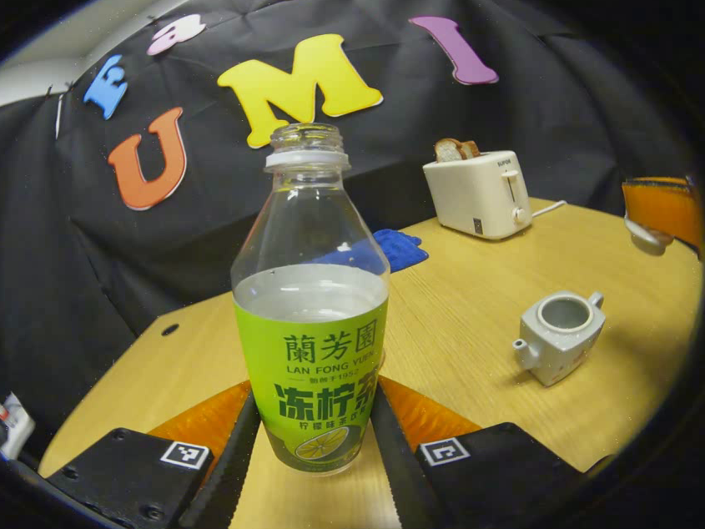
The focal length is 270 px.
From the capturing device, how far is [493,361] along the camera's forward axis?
19.7 cm

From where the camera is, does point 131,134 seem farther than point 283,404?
Yes

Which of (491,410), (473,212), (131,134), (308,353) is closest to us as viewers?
(308,353)

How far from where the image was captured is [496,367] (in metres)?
0.19

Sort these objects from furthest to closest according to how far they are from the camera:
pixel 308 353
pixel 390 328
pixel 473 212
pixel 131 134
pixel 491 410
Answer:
1. pixel 131 134
2. pixel 473 212
3. pixel 390 328
4. pixel 491 410
5. pixel 308 353

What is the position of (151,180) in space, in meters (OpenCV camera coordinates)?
(-0.522, -0.266, 0.528)

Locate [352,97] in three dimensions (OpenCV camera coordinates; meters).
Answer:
(0.018, -0.428, 0.493)

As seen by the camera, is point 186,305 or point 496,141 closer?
point 496,141

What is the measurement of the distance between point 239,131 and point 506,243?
61.7 centimetres

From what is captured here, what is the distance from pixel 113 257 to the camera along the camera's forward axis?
0.57 m

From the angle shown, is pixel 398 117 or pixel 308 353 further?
pixel 398 117

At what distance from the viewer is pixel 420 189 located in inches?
23.24

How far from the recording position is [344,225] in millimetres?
93

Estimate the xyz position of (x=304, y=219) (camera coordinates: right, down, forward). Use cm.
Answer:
(-1.6, -1.8, 8.8)

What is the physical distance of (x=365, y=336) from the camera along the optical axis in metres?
0.09

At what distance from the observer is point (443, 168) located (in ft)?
1.43

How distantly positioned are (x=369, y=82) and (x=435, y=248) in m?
0.45

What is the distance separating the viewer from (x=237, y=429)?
0.08 m

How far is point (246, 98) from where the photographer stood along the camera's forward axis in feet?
1.59

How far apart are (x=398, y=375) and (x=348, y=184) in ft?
1.51

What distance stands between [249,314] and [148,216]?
70.8 centimetres

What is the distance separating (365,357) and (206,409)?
0.08 metres

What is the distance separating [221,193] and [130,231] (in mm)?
321
